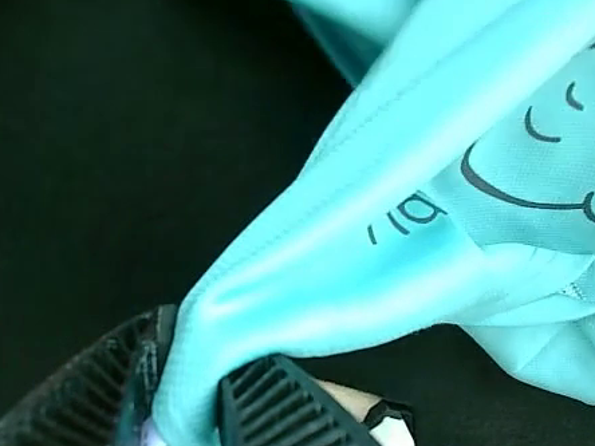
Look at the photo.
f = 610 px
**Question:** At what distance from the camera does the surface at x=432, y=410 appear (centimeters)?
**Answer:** 31.6

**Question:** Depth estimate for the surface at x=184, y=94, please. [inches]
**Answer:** 8.5

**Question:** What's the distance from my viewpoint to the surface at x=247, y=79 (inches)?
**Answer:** 8.6

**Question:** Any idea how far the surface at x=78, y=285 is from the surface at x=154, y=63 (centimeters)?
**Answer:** 9.9

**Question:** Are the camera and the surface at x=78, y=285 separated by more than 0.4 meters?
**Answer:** nope

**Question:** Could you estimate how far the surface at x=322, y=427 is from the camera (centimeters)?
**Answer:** 9.6

